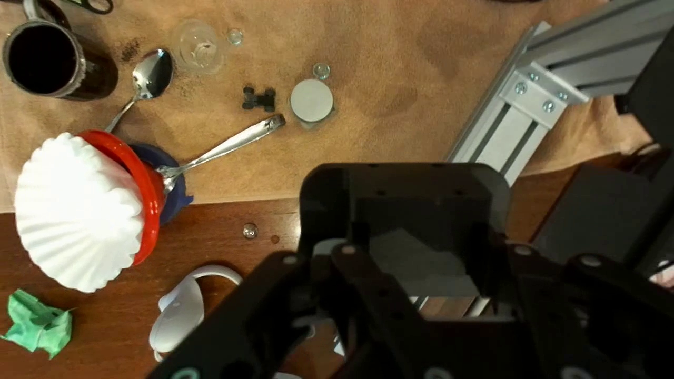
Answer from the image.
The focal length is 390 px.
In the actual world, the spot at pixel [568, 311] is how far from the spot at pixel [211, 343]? 0.082 metres
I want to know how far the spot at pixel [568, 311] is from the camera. 0.090 metres
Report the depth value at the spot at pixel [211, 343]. 0.085 metres
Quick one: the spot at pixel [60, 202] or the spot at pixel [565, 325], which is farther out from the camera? the spot at pixel [60, 202]
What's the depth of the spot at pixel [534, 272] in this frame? 0.112 metres
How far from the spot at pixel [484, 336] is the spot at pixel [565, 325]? 0.017 metres
